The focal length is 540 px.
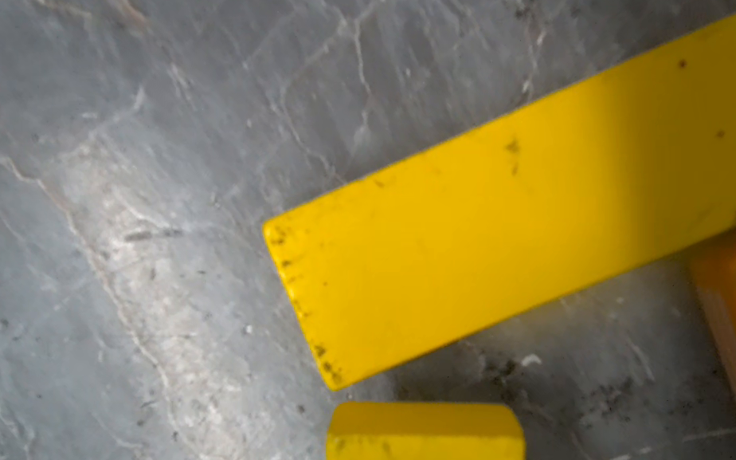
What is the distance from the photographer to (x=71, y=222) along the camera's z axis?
107 mm

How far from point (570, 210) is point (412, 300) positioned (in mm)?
29

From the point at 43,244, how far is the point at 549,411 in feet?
0.331

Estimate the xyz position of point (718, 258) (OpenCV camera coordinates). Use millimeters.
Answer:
(61, 5, 88)

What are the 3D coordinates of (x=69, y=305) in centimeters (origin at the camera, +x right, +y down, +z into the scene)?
(-5.6, 1.4, 10.8)

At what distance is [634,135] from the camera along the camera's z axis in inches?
3.33

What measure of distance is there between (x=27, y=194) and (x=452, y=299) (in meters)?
0.080

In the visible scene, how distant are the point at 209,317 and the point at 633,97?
0.083 m

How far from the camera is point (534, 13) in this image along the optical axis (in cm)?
9.8

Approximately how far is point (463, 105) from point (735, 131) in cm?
4.5

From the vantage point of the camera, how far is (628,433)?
3.91 inches

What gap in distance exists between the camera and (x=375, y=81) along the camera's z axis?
0.101 m

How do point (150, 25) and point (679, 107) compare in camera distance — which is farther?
point (150, 25)

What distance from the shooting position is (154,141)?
105mm

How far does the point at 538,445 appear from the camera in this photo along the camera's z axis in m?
0.101

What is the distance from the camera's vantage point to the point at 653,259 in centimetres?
8.5

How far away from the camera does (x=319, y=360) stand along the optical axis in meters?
0.090

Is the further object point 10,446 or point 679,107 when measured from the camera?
point 10,446

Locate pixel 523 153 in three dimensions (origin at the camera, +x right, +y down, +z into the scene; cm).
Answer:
(2.5, -1.1, 8.6)

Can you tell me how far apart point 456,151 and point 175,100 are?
0.052m

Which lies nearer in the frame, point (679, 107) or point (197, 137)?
point (679, 107)
